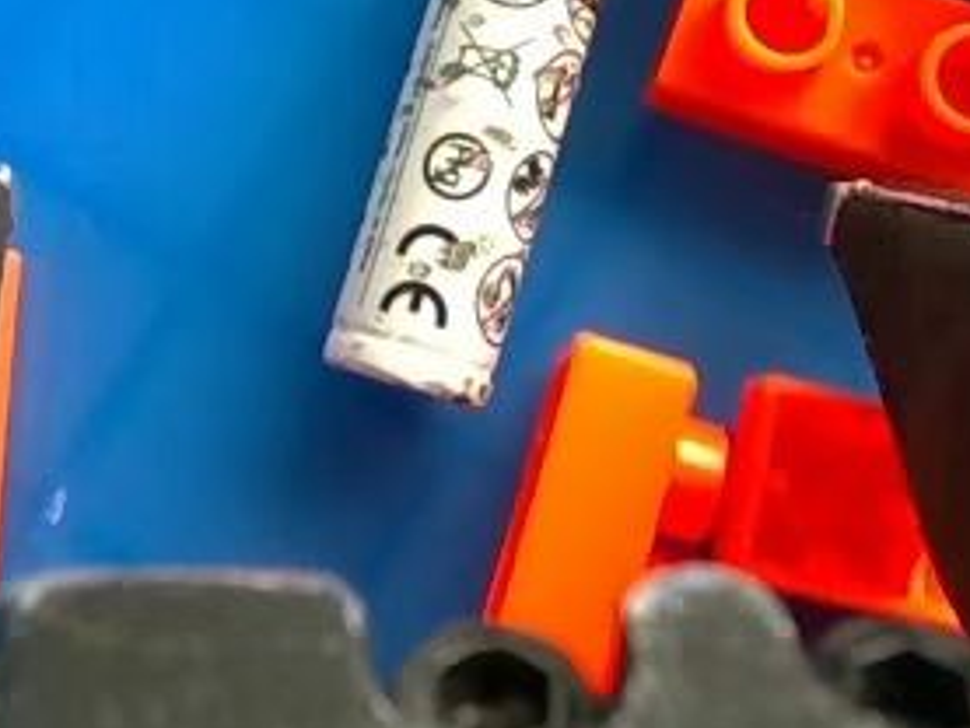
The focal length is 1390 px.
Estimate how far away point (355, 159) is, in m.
0.13
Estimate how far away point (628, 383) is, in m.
0.11
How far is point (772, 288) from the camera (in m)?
0.12
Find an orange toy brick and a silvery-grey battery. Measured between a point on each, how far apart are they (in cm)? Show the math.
Orange toy brick: at (849, 68), depth ≈ 11.8 cm
Silvery-grey battery: at (481, 110), depth ≈ 11.6 cm
Offset in the image plane ≈ 3.2 cm
Depth offset = 11.8 - 11.6 = 0.2 cm
Total distance = √(offset in the image plane² + depth offset²) = √(3.2² + 0.2²) = 3.2 cm
